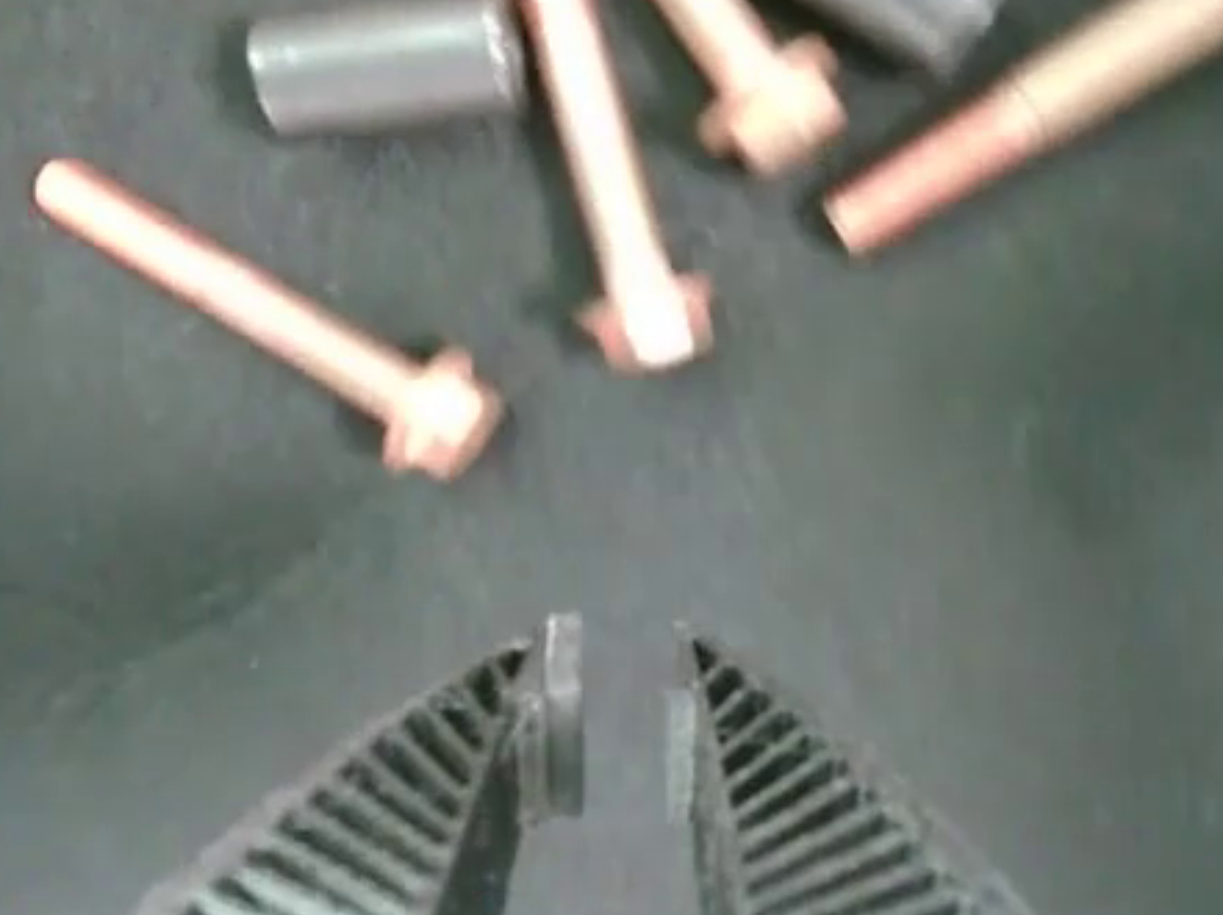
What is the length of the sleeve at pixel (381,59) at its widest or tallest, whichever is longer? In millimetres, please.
36
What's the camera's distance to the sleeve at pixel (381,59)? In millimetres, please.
168
